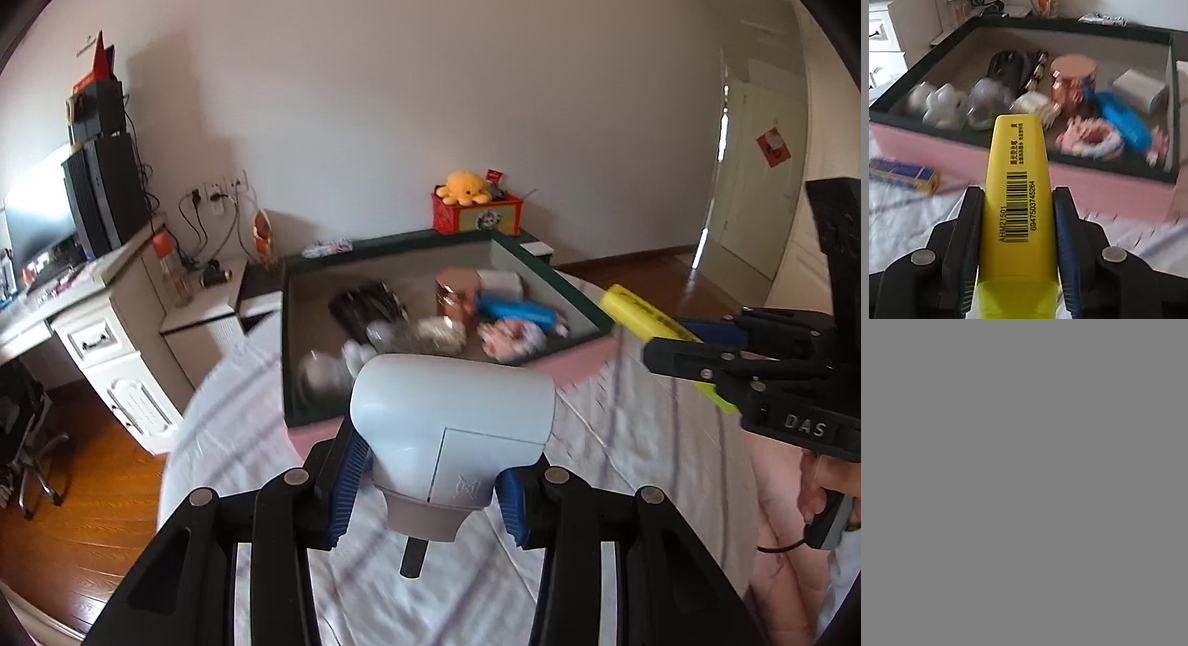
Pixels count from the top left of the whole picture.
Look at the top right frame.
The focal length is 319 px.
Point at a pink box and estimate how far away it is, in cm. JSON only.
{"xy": [944, 155], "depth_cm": 27.0}
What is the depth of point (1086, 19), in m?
1.268
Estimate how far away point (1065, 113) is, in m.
0.320
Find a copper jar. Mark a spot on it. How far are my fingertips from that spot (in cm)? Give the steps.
Where the fingertips would meet: pixel (1018, 205), depth ~ 12.9 cm
Copper jar: pixel (1072, 79), depth ~ 29.8 cm
Forward = object depth - fingertip depth = 29.8 - 12.9 = 16.9 cm
Right of the fingertips ~ 5.3 cm
Down from the fingertips ~ -7.3 cm
Distance = sqrt(forward**2 + right**2 + down**2) = sqrt(16.9**2 + 5.3**2 + (-7.3)**2) = 19.2 cm
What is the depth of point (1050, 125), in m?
0.310
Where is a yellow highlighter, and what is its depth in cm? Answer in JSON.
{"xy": [1019, 228], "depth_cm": 10.0}
